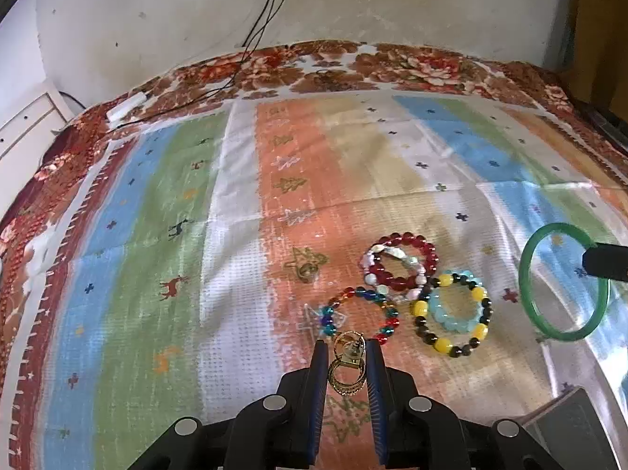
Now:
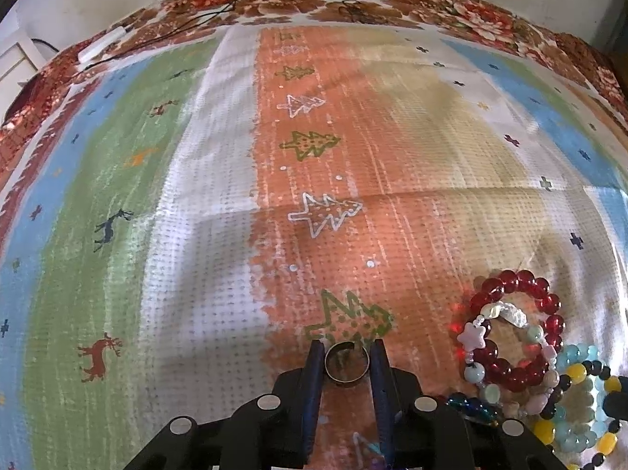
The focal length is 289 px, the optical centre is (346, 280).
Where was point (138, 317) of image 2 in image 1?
[200, 265]
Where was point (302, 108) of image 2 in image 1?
[285, 164]
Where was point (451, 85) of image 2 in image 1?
[385, 136]
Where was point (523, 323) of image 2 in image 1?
[402, 256]
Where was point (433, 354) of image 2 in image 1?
[347, 271]
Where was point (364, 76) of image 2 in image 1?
[326, 138]
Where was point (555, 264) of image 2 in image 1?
[437, 230]
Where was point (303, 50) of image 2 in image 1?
[286, 122]
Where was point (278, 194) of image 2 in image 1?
[272, 210]
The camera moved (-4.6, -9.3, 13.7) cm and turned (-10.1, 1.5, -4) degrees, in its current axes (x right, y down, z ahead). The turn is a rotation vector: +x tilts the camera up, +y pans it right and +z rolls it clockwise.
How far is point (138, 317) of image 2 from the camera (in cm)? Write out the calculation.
Match in image 1: (200, 265)
Lens distortion: too large to triangulate
Estimated depth ≈ 12.1 cm
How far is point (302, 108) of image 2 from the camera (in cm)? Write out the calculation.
Match in image 1: (285, 164)
Lens distortion: too large to triangulate
Estimated depth ≈ 21.1 cm
